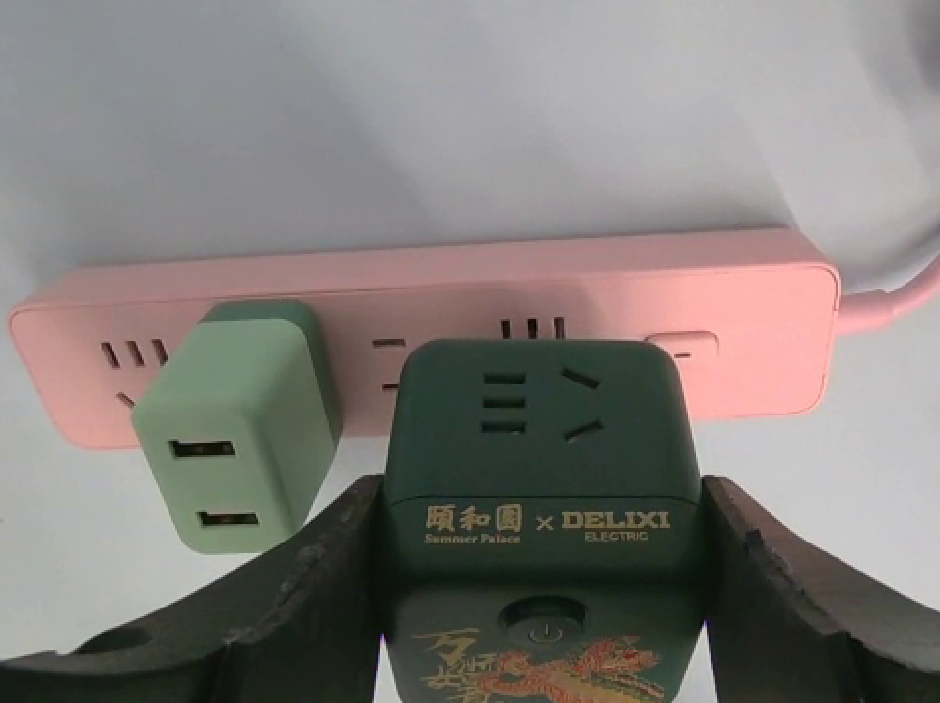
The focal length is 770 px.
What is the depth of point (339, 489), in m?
0.250
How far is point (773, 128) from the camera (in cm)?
19.2
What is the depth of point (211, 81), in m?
0.184
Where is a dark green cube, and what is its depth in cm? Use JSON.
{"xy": [538, 516], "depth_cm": 12.6}
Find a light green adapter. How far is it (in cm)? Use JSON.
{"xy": [239, 428], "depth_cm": 16.1}
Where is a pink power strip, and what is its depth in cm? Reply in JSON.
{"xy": [712, 310], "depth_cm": 19.6}
